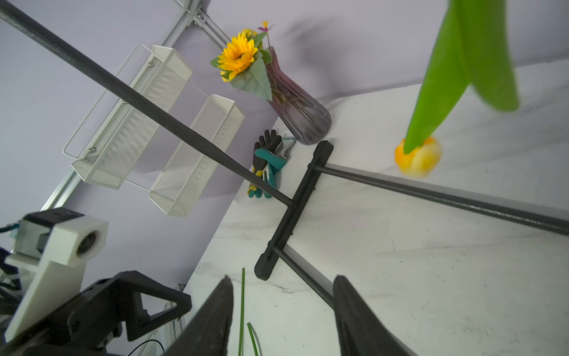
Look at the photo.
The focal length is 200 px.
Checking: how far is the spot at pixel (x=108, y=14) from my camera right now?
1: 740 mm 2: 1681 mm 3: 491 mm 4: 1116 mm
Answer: 3
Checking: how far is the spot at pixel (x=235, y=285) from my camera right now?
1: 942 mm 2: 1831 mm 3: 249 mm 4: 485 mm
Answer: 4
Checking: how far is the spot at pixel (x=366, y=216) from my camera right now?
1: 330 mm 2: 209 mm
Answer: 1
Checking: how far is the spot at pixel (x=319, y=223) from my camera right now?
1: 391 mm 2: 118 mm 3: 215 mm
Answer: 1
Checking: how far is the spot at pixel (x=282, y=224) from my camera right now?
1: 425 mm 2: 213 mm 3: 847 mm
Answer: 1
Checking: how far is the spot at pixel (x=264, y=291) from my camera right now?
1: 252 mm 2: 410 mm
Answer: 2
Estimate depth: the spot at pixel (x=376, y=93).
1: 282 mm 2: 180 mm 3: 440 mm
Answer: 3
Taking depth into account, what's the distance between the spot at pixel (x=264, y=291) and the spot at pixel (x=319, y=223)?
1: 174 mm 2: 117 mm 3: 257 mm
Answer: 1
